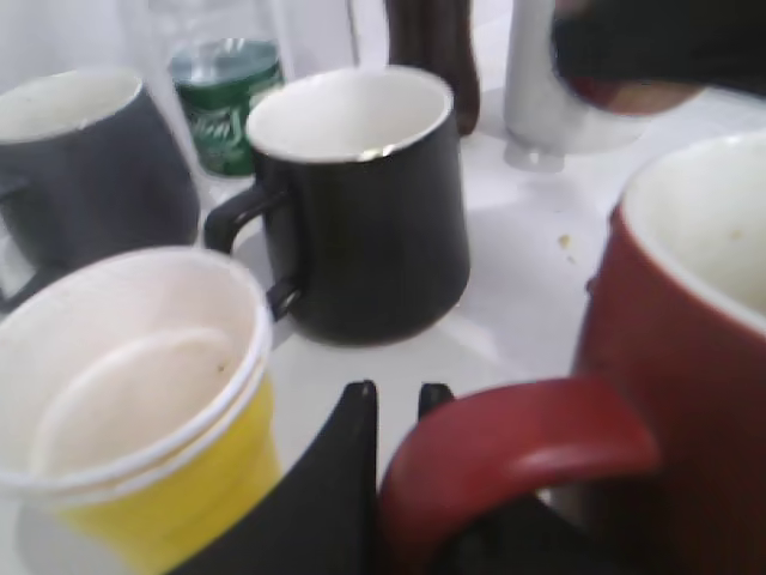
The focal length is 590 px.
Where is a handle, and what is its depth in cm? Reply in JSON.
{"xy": [515, 445], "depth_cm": 6.9}
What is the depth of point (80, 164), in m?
0.247
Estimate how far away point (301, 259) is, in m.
0.220
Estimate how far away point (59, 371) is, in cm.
16.1
